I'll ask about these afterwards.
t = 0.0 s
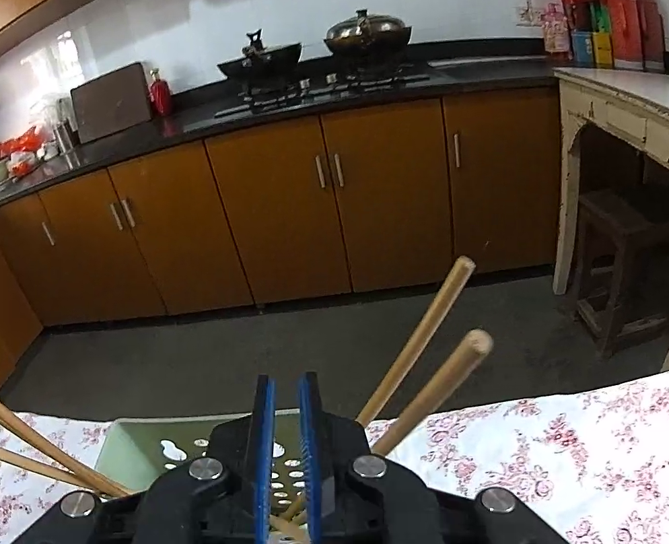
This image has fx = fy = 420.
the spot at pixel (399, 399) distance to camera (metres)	1.11
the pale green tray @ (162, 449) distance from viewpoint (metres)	0.24
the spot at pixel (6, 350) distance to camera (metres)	1.41
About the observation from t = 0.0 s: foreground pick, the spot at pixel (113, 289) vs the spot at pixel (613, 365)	spot at pixel (613, 365)
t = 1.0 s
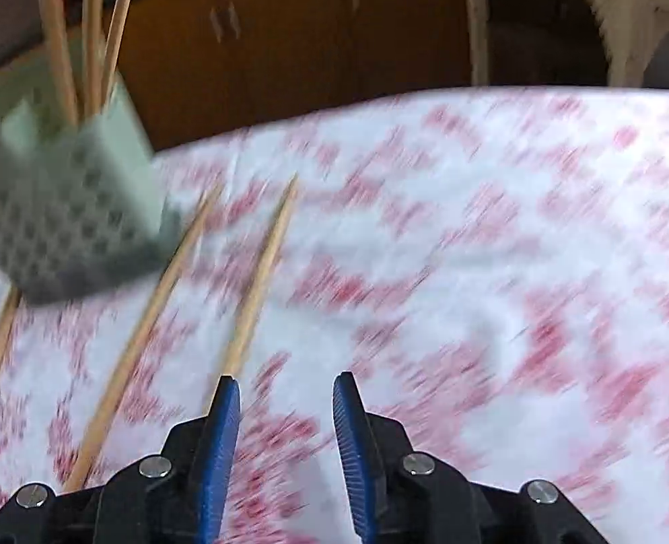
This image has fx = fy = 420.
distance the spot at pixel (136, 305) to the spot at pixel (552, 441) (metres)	0.23
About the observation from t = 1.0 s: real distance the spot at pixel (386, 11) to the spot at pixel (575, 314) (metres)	1.29
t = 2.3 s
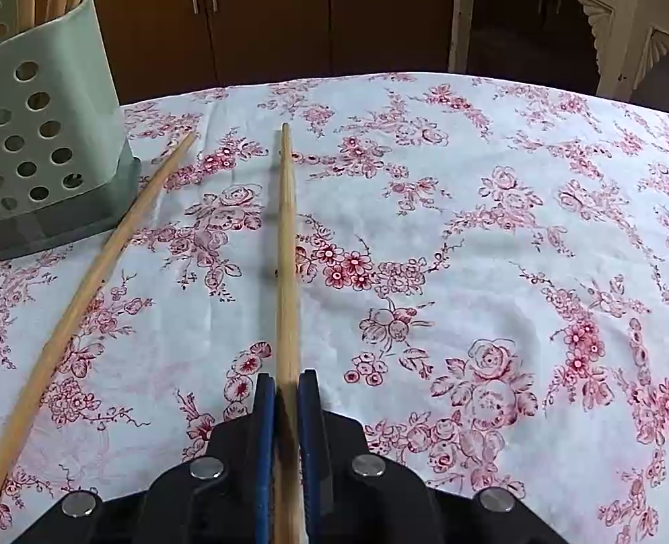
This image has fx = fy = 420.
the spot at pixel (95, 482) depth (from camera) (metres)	0.10
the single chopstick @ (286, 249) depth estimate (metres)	0.17
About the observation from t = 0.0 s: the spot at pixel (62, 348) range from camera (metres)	1.64
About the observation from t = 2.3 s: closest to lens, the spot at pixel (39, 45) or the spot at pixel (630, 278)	spot at pixel (39, 45)
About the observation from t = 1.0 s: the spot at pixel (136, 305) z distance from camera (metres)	0.22
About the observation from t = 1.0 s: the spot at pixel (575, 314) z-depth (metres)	0.18
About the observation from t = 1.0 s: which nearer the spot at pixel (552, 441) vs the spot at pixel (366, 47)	spot at pixel (552, 441)
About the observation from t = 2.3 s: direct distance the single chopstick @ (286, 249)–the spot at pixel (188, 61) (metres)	1.26
